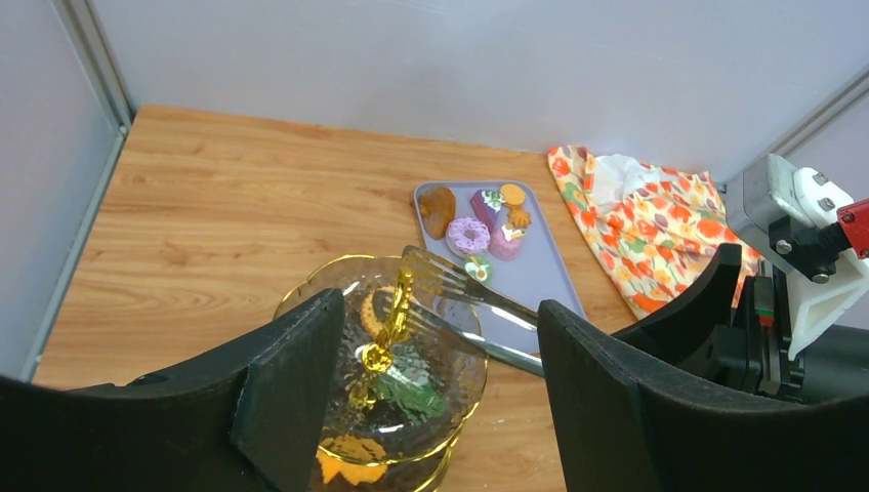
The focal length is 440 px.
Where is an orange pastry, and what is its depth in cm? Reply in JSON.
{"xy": [436, 200], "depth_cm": 70.9}
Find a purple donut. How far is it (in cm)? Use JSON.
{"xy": [468, 238], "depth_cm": 67.7}
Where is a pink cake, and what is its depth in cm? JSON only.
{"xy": [505, 245], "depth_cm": 68.0}
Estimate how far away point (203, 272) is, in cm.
56.6
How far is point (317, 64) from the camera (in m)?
0.653
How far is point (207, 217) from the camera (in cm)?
60.6
